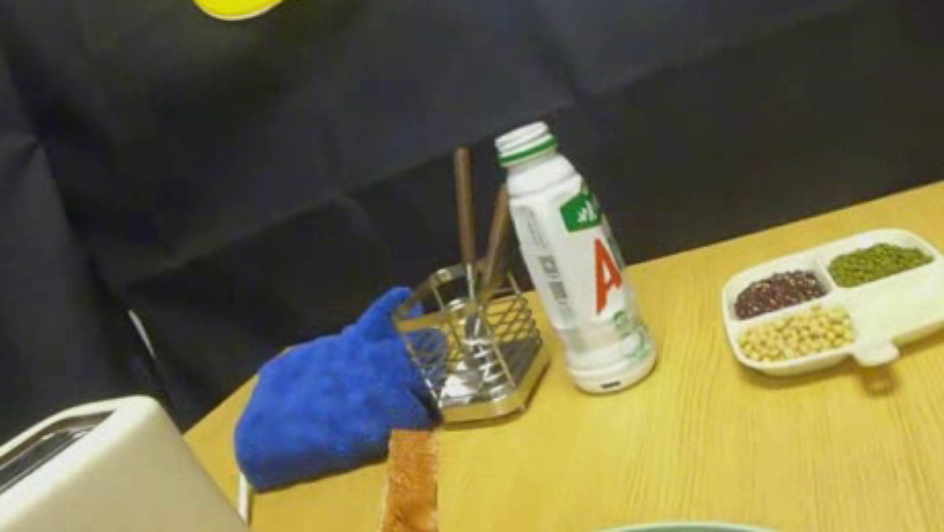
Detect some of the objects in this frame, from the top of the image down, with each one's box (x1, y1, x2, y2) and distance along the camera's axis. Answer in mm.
white bottle: [497, 123, 657, 392], 420 mm
metal utensil holder: [396, 265, 548, 423], 485 mm
blue towel: [234, 288, 435, 491], 483 mm

